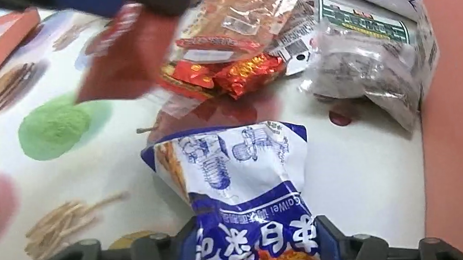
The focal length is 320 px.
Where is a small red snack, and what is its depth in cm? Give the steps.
Pixel: (241, 77)
Edge pixels: (220, 87), (282, 59)
Span in the image = √((282 − 220)² + (87 − 59)²) = 68 px
Real span ≈ 5.6 cm
Depth = focal length × real span / span in the image = 320 × 5.6 / 68 = 26.4 cm
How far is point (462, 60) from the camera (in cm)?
14.5
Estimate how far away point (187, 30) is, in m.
0.311
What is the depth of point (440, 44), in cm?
18.8
